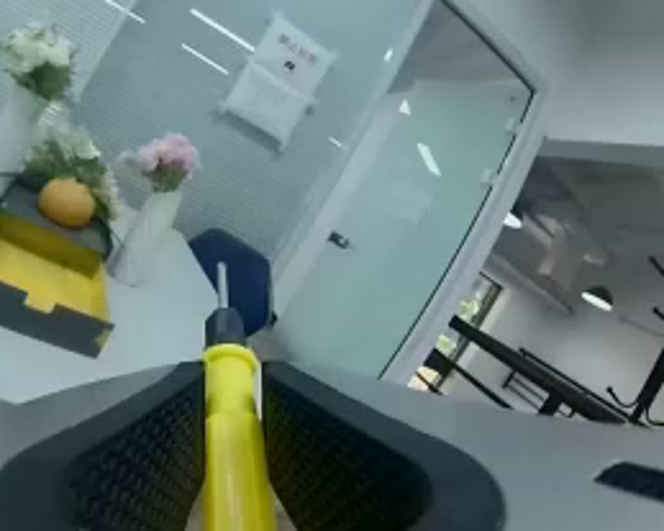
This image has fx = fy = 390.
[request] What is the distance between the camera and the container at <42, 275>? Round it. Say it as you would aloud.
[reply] Forty-eight centimetres.
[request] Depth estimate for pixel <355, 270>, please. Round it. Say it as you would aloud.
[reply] Two hundred thirty-eight centimetres.
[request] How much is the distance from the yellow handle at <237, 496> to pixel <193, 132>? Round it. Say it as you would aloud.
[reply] One hundred fifty-two centimetres.
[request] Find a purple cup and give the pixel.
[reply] Not visible.
